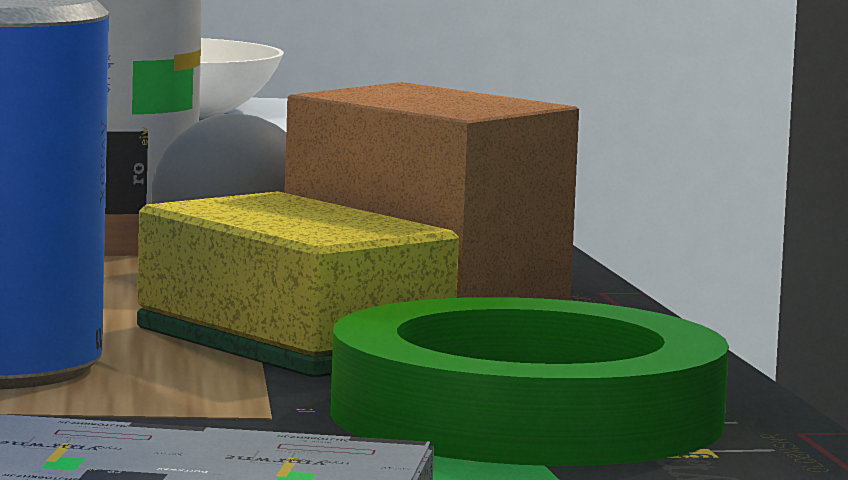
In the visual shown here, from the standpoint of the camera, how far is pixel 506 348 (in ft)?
3.100

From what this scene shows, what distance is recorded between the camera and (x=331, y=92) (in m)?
1.047

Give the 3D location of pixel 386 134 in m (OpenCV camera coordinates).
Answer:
(-0.012, -0.033, 1.013)

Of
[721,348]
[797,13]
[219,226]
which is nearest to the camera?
[721,348]

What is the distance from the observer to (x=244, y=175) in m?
1.071

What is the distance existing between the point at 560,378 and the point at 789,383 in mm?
542

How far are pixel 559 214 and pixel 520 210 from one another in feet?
0.069

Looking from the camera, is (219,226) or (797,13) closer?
(219,226)

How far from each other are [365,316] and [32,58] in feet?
0.396

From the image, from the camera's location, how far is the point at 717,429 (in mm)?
891

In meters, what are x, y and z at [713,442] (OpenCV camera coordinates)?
(0.080, 0.056, 0.888)

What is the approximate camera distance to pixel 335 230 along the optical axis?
0.973 meters

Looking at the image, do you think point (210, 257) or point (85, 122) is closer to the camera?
point (85, 122)

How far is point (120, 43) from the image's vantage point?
112.2cm

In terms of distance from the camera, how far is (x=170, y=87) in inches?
44.70

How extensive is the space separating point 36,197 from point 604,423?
178 mm

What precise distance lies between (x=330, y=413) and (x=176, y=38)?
0.266 meters

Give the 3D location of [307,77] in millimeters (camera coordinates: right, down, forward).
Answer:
(-162, -226, 4459)

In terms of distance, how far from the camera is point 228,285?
975 mm

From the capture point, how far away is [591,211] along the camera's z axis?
13.667 ft

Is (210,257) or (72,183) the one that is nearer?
(72,183)

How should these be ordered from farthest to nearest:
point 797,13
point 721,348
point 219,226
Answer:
point 797,13
point 219,226
point 721,348

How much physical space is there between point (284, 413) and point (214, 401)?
0.90 inches
